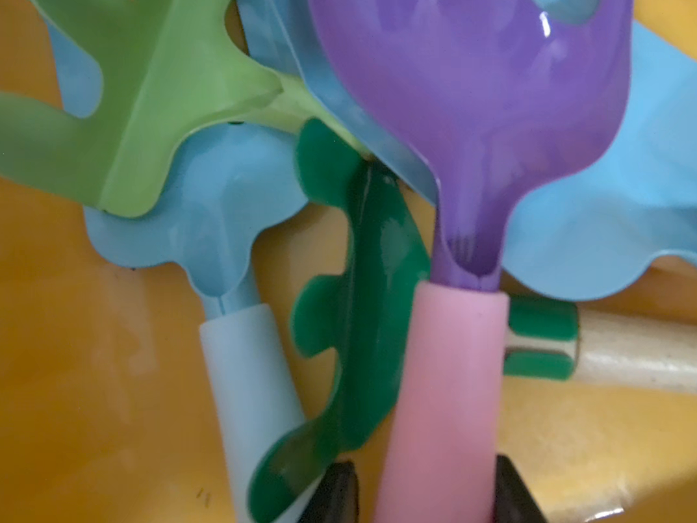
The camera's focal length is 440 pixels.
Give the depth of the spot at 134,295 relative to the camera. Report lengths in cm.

That's 13.2 centimeters.

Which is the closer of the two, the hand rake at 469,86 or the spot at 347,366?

The hand rake at 469,86 is nearer the lens.

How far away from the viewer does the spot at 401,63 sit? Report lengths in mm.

The camera is 78 millimeters from the spot at 401,63.

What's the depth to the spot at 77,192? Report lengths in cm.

I'd estimate 11.4 centimeters.

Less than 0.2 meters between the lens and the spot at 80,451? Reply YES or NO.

YES.

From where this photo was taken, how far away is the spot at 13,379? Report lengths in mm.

It's 115 millimeters away.

